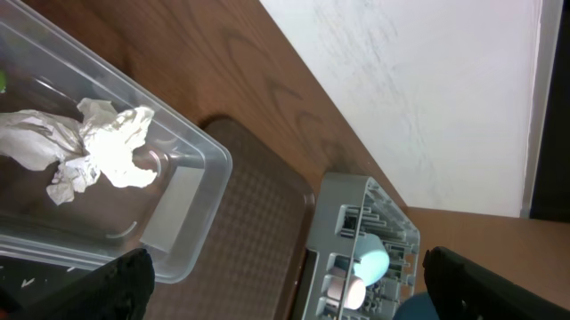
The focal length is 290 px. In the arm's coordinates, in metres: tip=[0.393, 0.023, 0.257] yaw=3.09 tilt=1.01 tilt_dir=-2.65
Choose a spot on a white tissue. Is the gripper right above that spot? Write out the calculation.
White tissue: pixel (44, 138)
Where the gripper would land: (45, 196)
Error right in the image ≈ -0.010 m
Error up in the image ≈ 0.050 m
Image right, in the arm's axes = (cos(yaw), sin(yaw)) = (cos(3.09), sin(3.09)) = (-0.999, 0.052)
Image up, in the arm's axes = (-sin(yaw), cos(yaw)) = (-0.052, -0.999)
Move = error right · image right + error up · image up = -0.010 · (-0.999, 0.052) + 0.050 · (-0.052, -0.999) = (0.007, -0.050) m
Goal = tip + move = (0.393, 0.023) + (0.007, -0.050) = (0.400, -0.027) m
Length of the move = √(0.007² + (-0.050)²) = 0.050 m
Lined up (within 0.02 m)? 0.050 ≥ 0.02, so no
